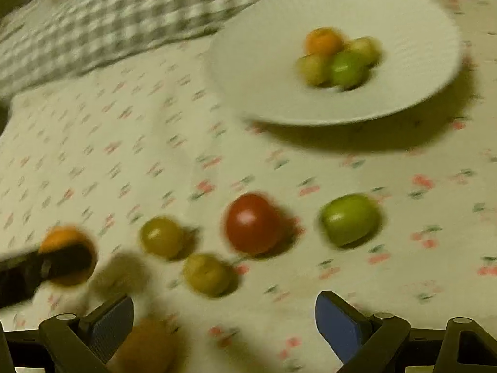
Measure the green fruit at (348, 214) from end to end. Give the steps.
Real size ≈ 2.6 cm
Opposite edges: (340, 197), (360, 239)
Size in pixels = √((360 - 340)² + (239 - 197)²) = 47 px
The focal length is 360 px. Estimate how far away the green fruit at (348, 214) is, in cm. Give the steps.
Depth = focal length × real size / size in pixels = 360 × 2.6 / 47 = 19.9 cm
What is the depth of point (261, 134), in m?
0.271
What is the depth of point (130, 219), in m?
0.277
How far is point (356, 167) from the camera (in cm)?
22.7
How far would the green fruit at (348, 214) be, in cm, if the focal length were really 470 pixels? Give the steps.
Depth = focal length × real size / size in pixels = 470 × 2.6 / 47 = 26.0 cm
